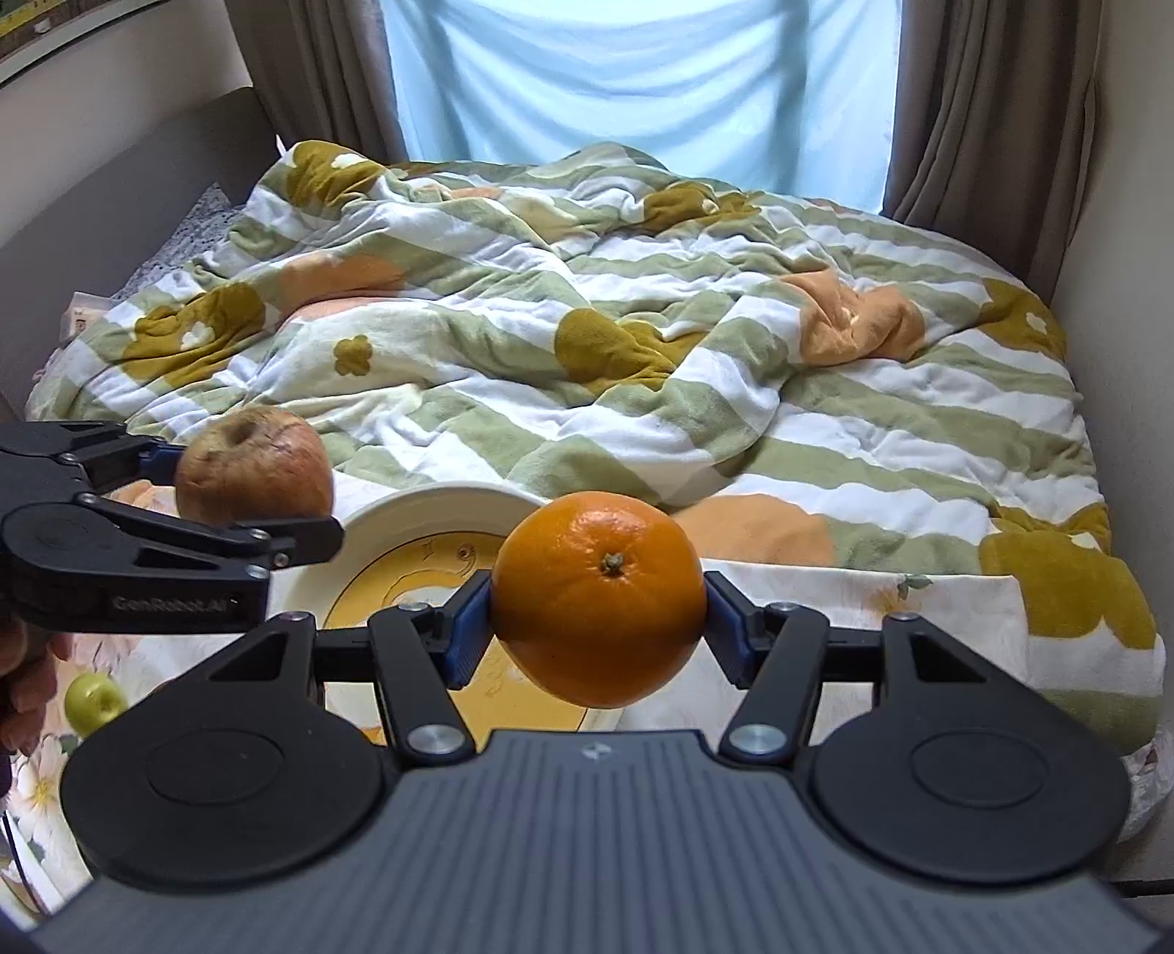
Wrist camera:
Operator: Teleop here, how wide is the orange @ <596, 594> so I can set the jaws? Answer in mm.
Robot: 49 millimeters
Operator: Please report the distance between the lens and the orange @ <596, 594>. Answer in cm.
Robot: 11.1 centimeters
